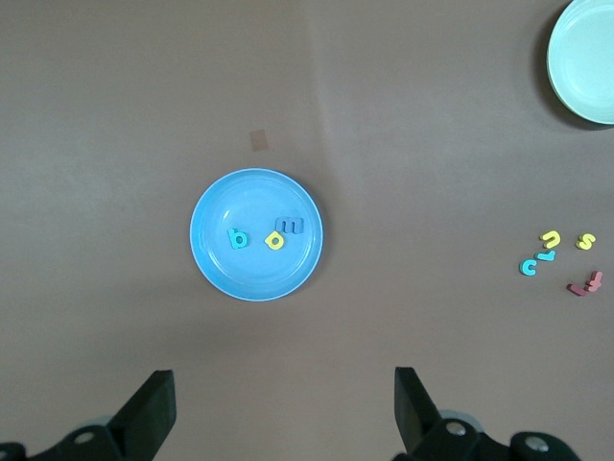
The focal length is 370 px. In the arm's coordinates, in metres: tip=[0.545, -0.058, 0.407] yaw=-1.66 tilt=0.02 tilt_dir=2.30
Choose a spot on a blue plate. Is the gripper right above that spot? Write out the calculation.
Blue plate: at (216, 269)
Going straight down, the gripper lands at: (307, 247)
Error right in the picture ≈ -0.140 m
Error up in the picture ≈ -0.032 m
Picture right, in the arm's axes = (cos(yaw), sin(yaw)) = (cos(-1.66), sin(-1.66)) = (-0.089, -0.996)
Picture up, in the arm's axes = (-sin(yaw), cos(yaw)) = (0.996, -0.089)
Move = error right · picture right + error up · picture up = -0.140 · (-0.089, -0.996) + (-0.032) · (0.996, -0.089) = (-0.019, 0.142) m
Goal = tip + move = (0.545, -0.058) + (-0.019, 0.142) = (0.526, 0.084) m
Distance to move = √((-0.019)² + 0.142²) = 0.143 m
Lined up (within 0.02 m)? 0.143 ≥ 0.02, so no
